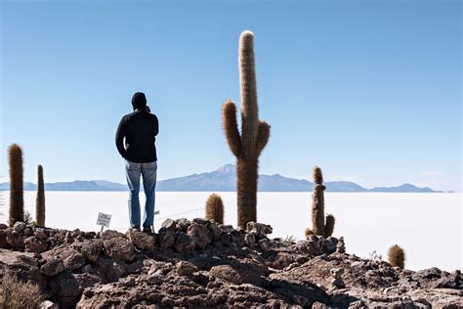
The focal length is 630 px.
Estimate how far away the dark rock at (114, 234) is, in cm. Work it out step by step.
Opposite edges: (100, 237), (124, 234)
Real span: about 34.8 cm
Span in the image = sqrt((124 - 100)^2 + (237 - 234)^2) = 24 px
Distance from the camera = focal length * real span / span in the image = 630 * 34.8 / 24 = 913.5 cm
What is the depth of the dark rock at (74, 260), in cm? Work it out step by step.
Opposite edges: (62, 260), (85, 260)
Real span: about 30.3 cm
Span in the image = 85 - 62 = 23 px
Distance from the camera = focal length * real span / span in the image = 630 * 30.3 / 23 = 830.0 cm
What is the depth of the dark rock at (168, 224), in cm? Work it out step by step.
Opposite edges: (161, 224), (176, 224)
Real span: about 21.5 cm
Span in the image = 176 - 161 = 15 px
Distance from the camera = focal length * real span / span in the image = 630 * 21.5 / 15 = 903.0 cm
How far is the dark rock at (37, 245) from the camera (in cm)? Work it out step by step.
Opposite edges: (24, 244), (47, 244)
Real span: about 35.0 cm
Span in the image = 47 - 24 = 23 px
Distance from the camera = focal length * real span / span in the image = 630 * 35.0 / 23 = 958.7 cm
